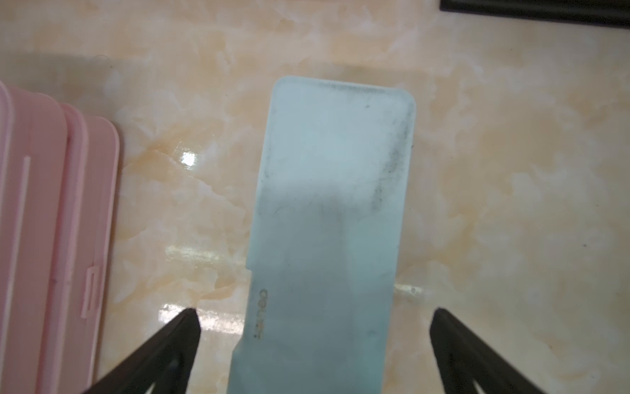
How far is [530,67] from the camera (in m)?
0.150

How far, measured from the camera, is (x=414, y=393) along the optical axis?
0.484 feet

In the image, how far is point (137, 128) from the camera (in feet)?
0.534

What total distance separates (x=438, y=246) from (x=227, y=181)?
141 mm

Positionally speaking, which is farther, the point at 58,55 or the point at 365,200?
the point at 58,55

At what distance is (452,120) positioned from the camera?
0.152 m

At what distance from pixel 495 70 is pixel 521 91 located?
21mm

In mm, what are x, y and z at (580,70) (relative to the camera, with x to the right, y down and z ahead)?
(169, -75, 149)

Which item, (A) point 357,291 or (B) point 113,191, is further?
(B) point 113,191

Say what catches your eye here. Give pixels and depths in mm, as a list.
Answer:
- top light blue case (333, 208): 101 mm

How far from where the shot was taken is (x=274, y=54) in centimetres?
16.0

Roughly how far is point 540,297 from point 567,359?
0.118 feet

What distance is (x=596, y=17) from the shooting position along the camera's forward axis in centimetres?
14.4

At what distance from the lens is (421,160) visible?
152mm

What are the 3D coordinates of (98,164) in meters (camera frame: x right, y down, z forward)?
(-0.131, -0.018, 0.144)

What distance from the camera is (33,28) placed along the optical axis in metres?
0.170

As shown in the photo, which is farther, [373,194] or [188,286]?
[188,286]

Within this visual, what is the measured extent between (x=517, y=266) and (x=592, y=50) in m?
0.137
